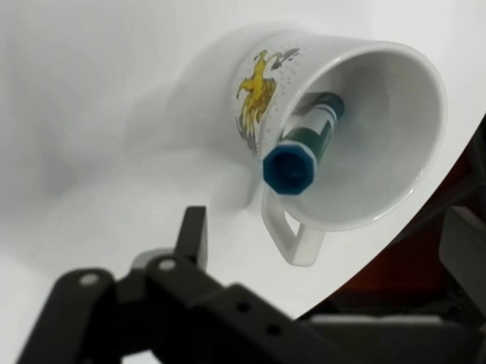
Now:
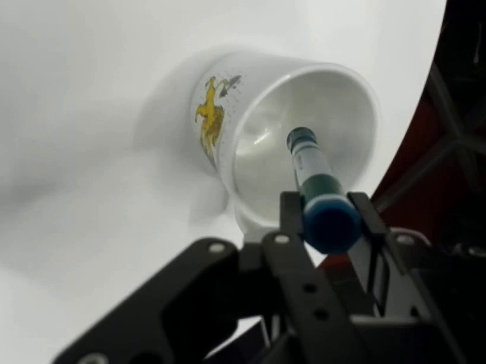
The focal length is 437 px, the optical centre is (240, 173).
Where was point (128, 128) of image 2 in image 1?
[160, 100]
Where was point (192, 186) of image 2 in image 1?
[218, 175]
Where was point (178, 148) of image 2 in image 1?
[209, 131]
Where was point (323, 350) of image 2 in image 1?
on the gripper
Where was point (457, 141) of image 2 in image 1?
[480, 183]
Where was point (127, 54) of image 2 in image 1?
[172, 17]
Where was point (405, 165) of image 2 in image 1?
hidden
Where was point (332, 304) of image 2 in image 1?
on the gripper
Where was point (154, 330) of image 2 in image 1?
on the gripper
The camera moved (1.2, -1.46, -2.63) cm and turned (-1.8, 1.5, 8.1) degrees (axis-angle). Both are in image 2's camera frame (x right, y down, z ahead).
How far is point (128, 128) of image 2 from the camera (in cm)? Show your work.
Same point in image 1: (160, 100)
Lens distortion: small
Corrected for the turn = (160, 100) rotated by (1.8, -1.5, -8.1) degrees = (137, 98)
Parallax in y = 98 − 128 = -30 px
Pixels from centre = 98 − 173 = -75 px
Depth = (focal length × move down − pixels from centre × move ahead) ÷ parallax = (437 × (-1.46) − (-75) × (-2.63)) ÷ (-30) = (-638.02 − 197.25) ÷ (-30) = -835.27 ÷ (-30) = 27.8 cm
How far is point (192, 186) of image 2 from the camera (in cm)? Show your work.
Same point in image 1: (218, 175)
Lens distortion: small
Corrected for the turn = (218, 175) rotated by (1.8, -1.5, -8.1) degrees = (206, 165)
Parallax in y = 165 − 186 = -21 px
Pixels from centre = 165 − 173 = -8 px
Depth = (focal length × move down − pixels from centre × move ahead) ÷ parallax = (437 × (-1.46) − (-8) × (-2.63)) ÷ (-21) = (-638.02 − 21.04) ÷ (-21) = -659.06 ÷ (-21) = 31.4 cm
